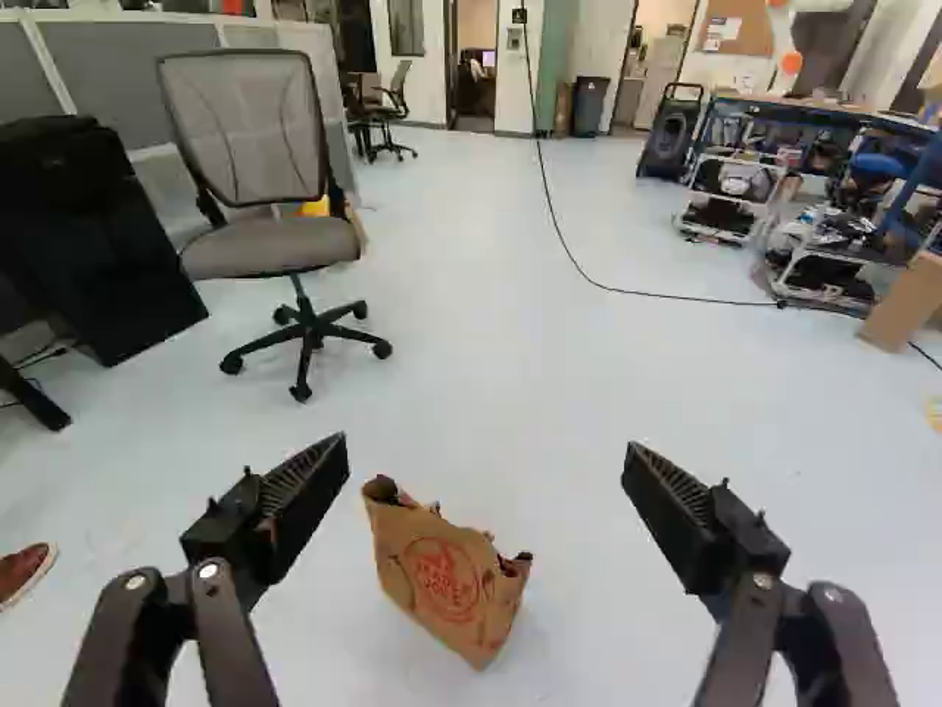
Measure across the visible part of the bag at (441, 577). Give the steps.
Physical span: about 32.3 cm
Endpoints: (373, 541), (514, 617)
Apparent span = sqrt((514 - 373)^2 + (617 - 541)^2) = 160 px
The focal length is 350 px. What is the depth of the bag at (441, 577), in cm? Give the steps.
Distance from the camera = focal length * physical span / apparent span = 350 * 32.3 / 160 = 70.7 cm
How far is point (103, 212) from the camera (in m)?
1.19
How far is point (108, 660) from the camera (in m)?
0.08
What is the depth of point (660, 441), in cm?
128.6
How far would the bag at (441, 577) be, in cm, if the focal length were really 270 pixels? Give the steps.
Distance from the camera = focal length * physical span / apparent span = 270 * 32.3 / 160 = 54.5 cm
